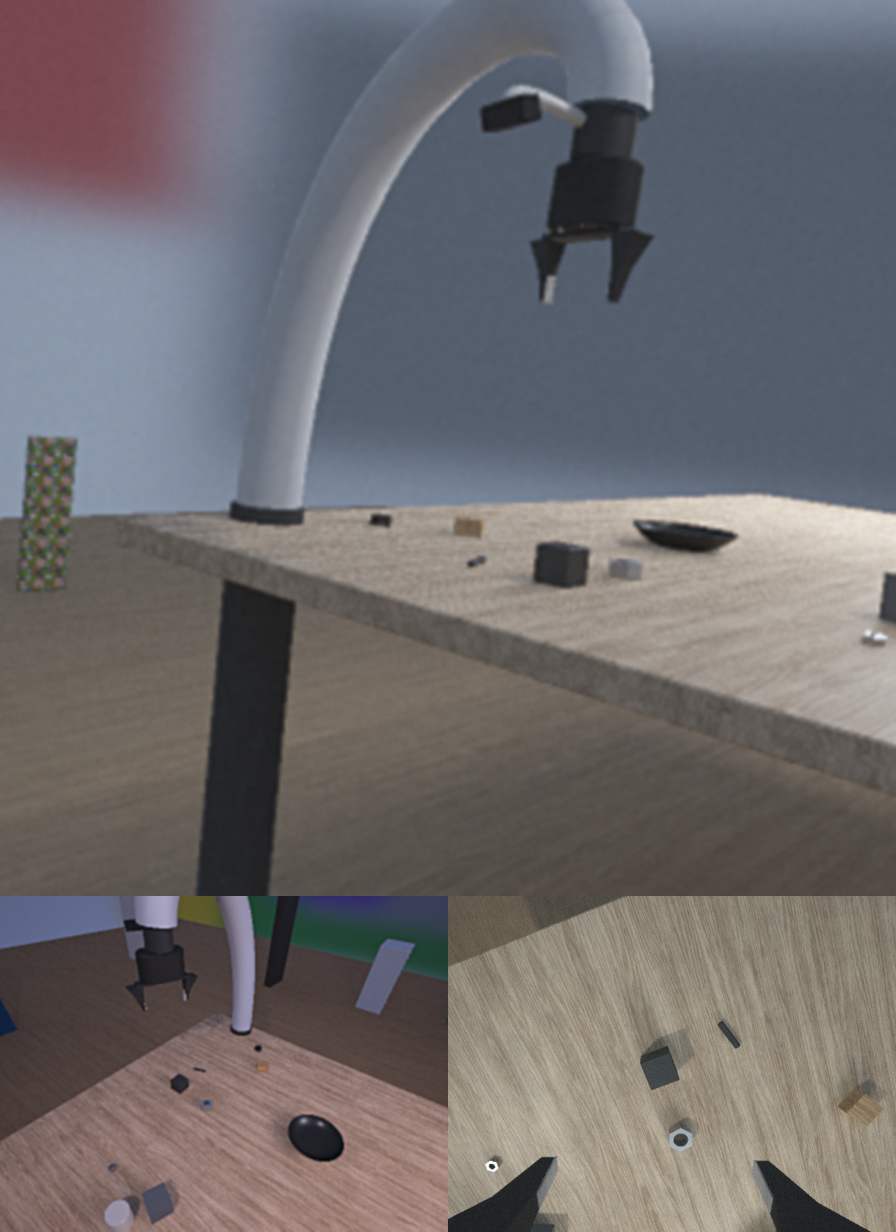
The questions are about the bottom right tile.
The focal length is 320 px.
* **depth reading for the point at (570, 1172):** 18.3 inches
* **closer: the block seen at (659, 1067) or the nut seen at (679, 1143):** The block
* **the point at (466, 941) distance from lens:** 39.6 inches
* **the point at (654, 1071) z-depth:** 15.4 inches
